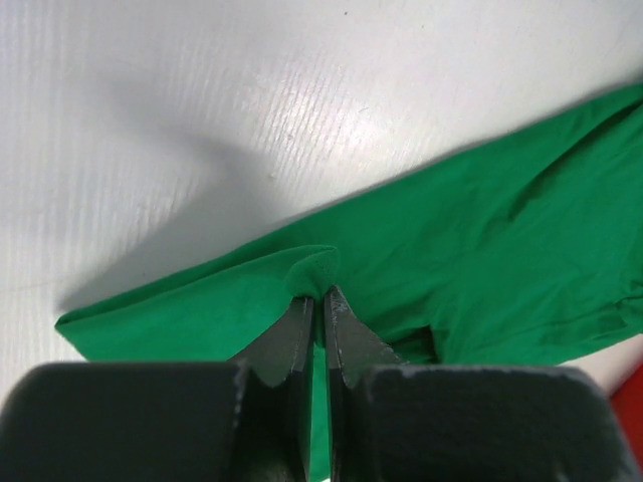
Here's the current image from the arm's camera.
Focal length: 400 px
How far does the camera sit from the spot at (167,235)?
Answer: 198 mm
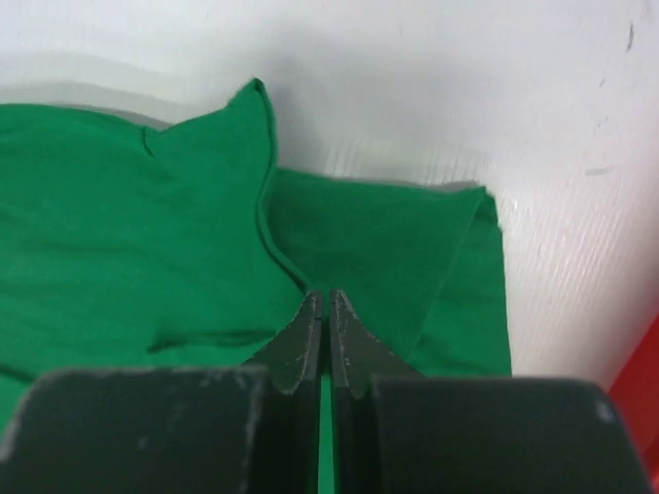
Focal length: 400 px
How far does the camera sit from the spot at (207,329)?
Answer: 267 mm
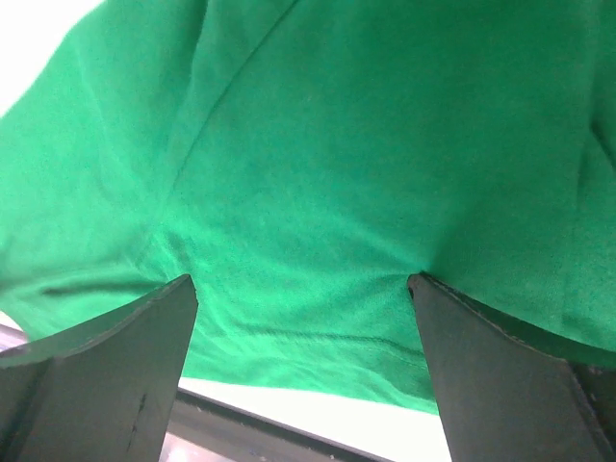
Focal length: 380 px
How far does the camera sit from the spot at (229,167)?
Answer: 162 mm
